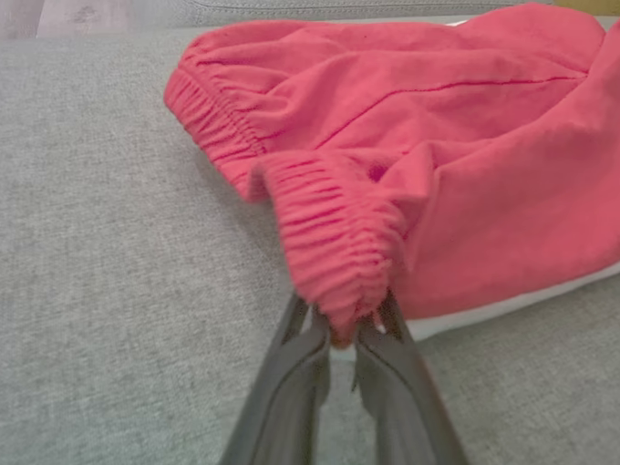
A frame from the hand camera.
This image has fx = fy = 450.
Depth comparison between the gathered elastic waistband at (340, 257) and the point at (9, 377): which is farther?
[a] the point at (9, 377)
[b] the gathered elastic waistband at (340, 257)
a
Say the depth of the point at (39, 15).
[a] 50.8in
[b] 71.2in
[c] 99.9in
a
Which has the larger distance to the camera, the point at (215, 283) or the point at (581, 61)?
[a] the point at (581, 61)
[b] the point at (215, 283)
a
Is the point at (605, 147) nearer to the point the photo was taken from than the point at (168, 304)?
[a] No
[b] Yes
a
